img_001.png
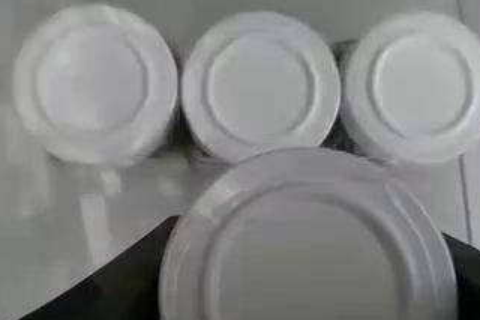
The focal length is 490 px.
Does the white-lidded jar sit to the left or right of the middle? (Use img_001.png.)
left
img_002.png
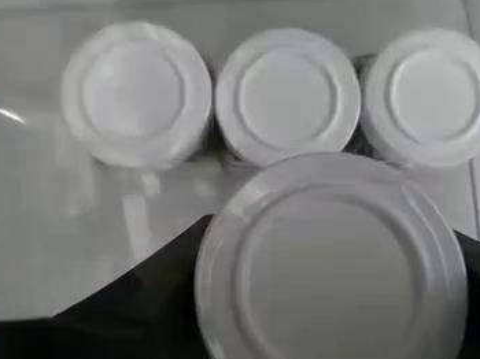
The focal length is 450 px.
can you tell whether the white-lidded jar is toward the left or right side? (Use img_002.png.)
left
